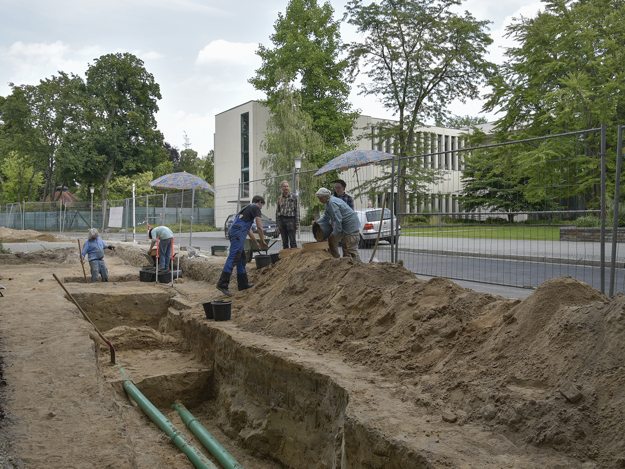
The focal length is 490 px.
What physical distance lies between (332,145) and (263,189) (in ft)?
59.6

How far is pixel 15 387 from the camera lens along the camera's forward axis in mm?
4032

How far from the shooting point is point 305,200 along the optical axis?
36.8ft

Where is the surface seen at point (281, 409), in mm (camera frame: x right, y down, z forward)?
(-294, 1669, 4742)

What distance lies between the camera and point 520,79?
23685 mm

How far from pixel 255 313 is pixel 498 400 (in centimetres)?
405

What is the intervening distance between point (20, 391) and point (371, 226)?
28.4 feet

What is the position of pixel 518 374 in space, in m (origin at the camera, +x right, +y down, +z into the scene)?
(1.37, 0.93, 3.31)

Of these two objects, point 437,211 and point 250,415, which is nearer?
point 250,415

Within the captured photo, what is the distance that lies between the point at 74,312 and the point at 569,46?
21685 mm

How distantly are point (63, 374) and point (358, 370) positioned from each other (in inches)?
103

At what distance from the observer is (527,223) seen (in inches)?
237

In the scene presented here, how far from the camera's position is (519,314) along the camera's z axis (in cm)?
386

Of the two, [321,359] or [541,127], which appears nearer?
[321,359]

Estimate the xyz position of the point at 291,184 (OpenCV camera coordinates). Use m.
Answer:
(-0.54, -1.27, 12.31)

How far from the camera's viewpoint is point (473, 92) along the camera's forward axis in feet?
89.8

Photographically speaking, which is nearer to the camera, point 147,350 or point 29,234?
point 147,350

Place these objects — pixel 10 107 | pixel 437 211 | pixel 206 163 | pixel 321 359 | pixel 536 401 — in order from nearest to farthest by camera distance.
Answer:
pixel 536 401, pixel 321 359, pixel 437 211, pixel 10 107, pixel 206 163

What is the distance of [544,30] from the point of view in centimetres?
2177

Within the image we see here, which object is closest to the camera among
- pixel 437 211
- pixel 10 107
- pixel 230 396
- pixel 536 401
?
pixel 536 401

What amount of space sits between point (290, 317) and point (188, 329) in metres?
1.95

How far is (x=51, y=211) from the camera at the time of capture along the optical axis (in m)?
30.1

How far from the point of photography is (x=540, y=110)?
22.6 metres
